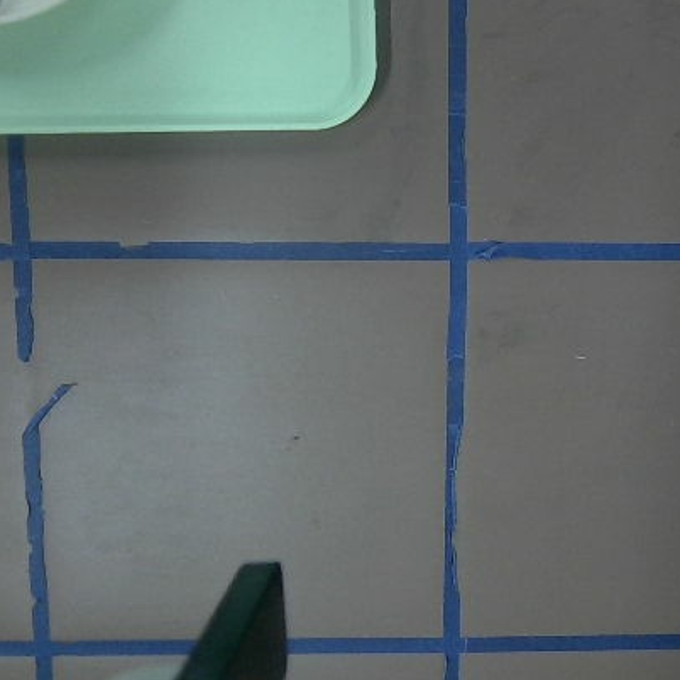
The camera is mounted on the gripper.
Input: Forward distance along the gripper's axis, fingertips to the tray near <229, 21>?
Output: 28.2 centimetres from the fingertips.
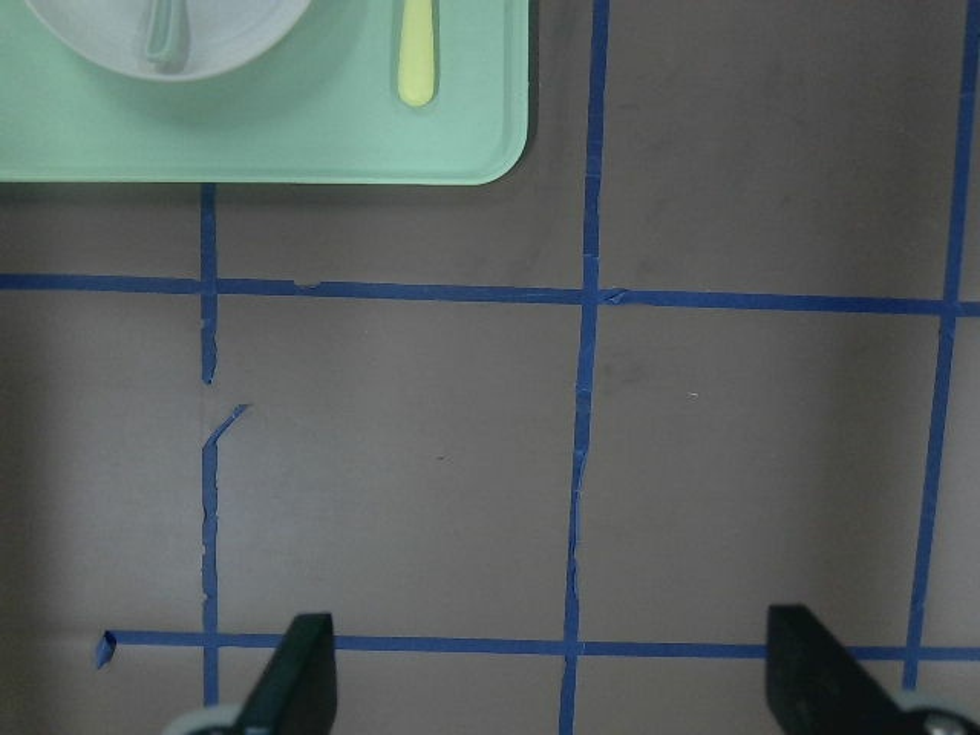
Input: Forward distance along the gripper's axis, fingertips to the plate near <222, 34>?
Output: 29.7 centimetres from the fingertips.
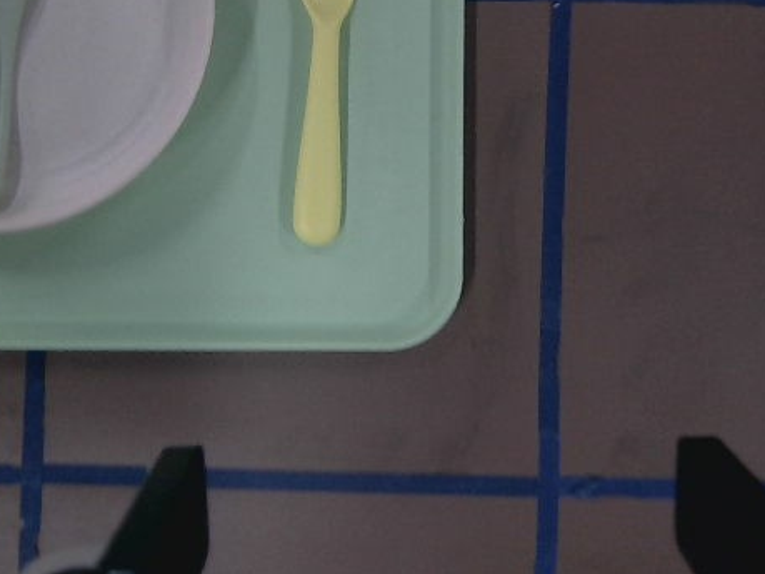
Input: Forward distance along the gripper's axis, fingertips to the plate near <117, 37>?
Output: 21.1 centimetres from the fingertips.
